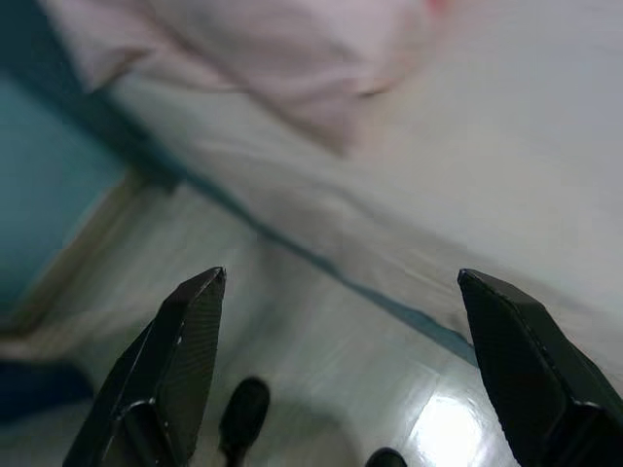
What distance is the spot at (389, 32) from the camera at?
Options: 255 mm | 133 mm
255 mm
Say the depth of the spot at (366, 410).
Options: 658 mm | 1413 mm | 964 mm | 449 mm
658 mm
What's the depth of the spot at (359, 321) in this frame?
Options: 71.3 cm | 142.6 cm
71.3 cm
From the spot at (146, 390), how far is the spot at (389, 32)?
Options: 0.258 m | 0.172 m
0.258 m
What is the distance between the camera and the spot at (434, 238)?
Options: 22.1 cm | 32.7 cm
32.7 cm
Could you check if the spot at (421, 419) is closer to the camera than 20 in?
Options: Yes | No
No
